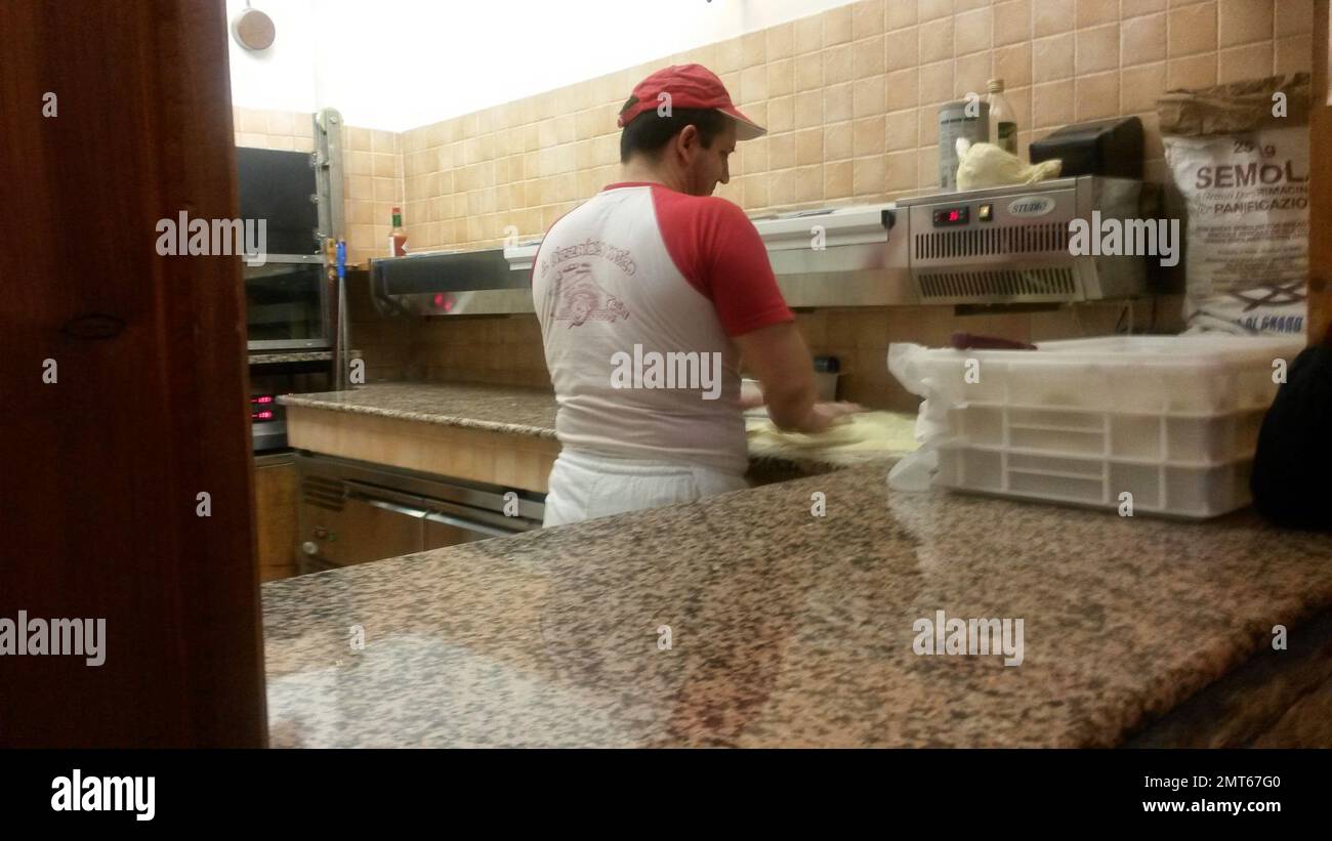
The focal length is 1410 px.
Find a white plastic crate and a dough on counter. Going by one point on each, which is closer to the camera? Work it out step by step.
White plastic crate: at (1107, 419), depth ≈ 222.2 cm
Dough on counter: at (842, 434), depth ≈ 308.1 cm
Comparison: 222.2 < 308.1
Closer to the camera: white plastic crate
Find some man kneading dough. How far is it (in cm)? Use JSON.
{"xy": [664, 316], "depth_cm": 262.1}
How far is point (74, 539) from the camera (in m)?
1.352
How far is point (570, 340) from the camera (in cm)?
272.3
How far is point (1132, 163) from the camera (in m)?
3.163
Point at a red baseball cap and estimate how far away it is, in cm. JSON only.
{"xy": [688, 96], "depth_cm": 278.3}
